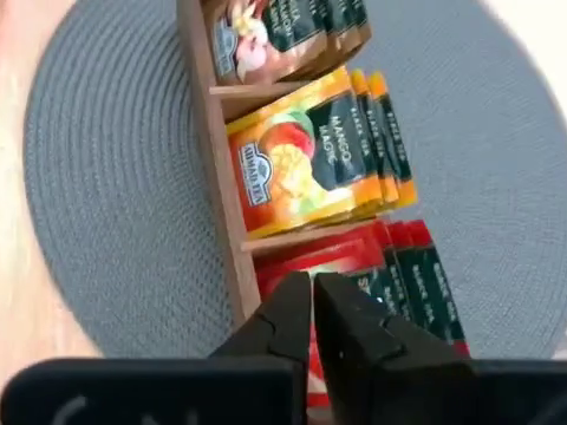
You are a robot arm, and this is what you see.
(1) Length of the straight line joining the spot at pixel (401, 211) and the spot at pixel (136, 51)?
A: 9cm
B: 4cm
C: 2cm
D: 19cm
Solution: D
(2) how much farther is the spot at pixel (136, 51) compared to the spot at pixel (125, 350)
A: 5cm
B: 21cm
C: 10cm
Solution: A
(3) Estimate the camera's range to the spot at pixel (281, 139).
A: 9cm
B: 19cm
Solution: B
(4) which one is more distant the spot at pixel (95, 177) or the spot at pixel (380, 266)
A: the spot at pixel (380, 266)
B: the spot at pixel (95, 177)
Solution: B
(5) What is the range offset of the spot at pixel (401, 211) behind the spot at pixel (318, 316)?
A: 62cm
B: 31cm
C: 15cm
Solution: C
